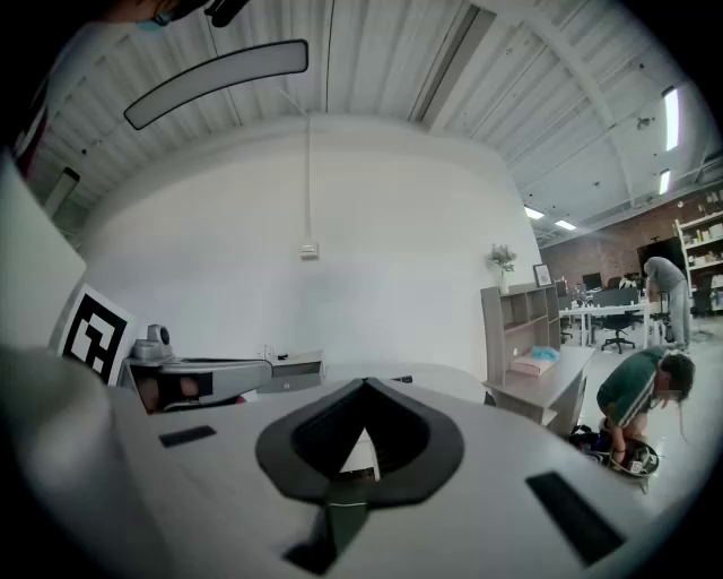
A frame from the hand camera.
Q1. What distance separates the box located at <292, 365> from the spot at <233, 215> in centimeters?
A1. 87

Q2. I want to know how far the box located at <292, 365> is from the camera. Give it in centimeters.
A2. 62

Q3. Quick one: depth of the spot at <368, 136> in centimeters?
A3. 98

Q4. Give me the depth of the spot at <302, 348>. Give it in centimeters.
A4. 76

